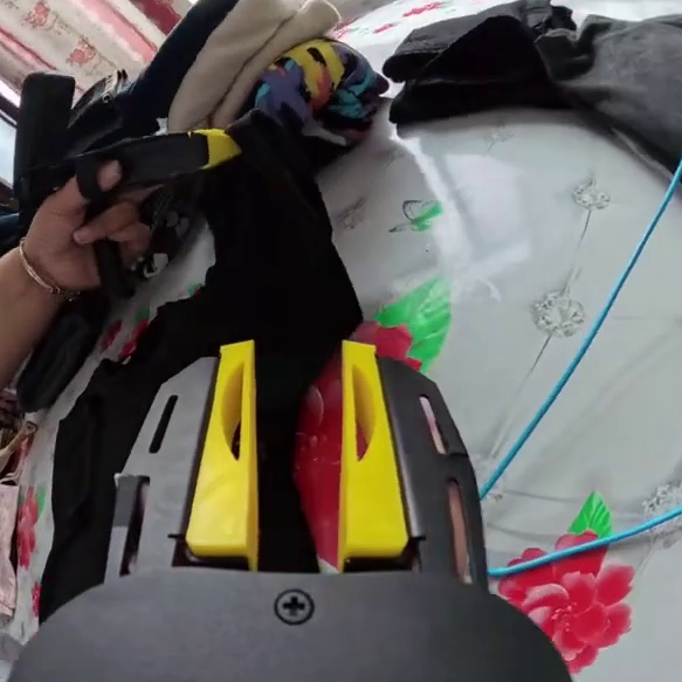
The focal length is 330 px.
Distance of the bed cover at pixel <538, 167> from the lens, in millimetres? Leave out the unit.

271

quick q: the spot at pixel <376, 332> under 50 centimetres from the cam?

yes

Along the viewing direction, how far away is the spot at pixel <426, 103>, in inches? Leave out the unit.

14.5

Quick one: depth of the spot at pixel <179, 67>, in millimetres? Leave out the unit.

304

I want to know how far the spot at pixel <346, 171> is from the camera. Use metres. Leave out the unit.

0.421

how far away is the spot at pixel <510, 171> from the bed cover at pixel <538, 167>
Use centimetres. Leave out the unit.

2.9

